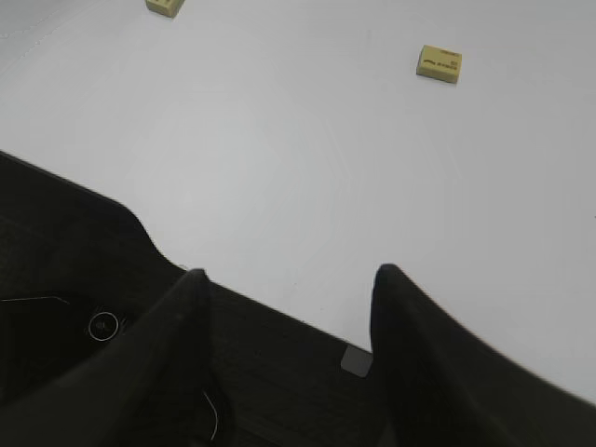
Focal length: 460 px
> What distance separates the surface at x=364, y=411 from the camera? Reply in plain English.
The photo places the surface at x=364, y=411 at a depth of 94.9 centimeters.
> quick q: the surface at x=242, y=209 under 20 centimeters from the cam? Reply YES or NO.
NO
> In this picture, how far from the camera is the surface at x=32, y=167? Reply in plain English.
In camera coordinates, the surface at x=32, y=167 has a depth of 33.0 centimeters.
> I'd like the distance from the camera to the surface at x=316, y=104. Reply in plain English.
The distance between the lens and the surface at x=316, y=104 is 35.5 centimeters.
> At what distance from the camera does the surface at x=135, y=158 appear? Reply in plain English.
Relative to the camera, the surface at x=135, y=158 sits at a depth of 33.2 centimeters.
> quick check: the surface at x=46, y=154 or the surface at x=330, y=381 closer to cam? Reply in plain English.
When the surface at x=46, y=154 and the surface at x=330, y=381 are compared by distance to the camera, the closer is the surface at x=46, y=154.
> How far does the surface at x=46, y=154 sit from the surface at x=32, y=167? Reply in plain English.
The surface at x=32, y=167 and the surface at x=46, y=154 sit about 1.4 centimeters from each other.
